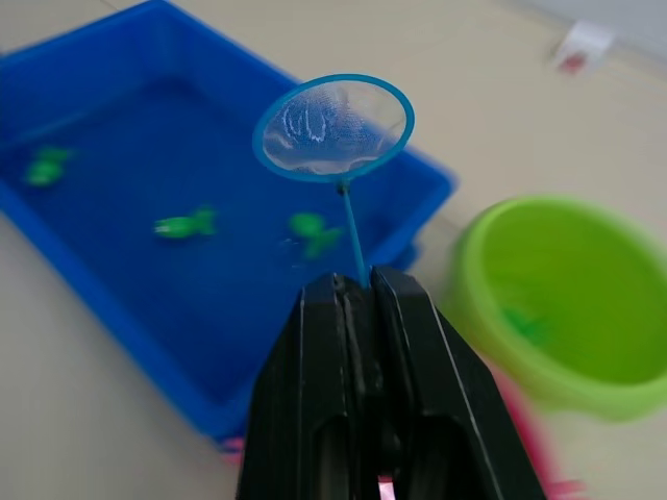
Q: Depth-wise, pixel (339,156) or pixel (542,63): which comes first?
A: pixel (339,156)
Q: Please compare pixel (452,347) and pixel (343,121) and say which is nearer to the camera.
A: pixel (452,347)
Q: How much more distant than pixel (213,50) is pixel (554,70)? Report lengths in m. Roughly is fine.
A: 0.13 m
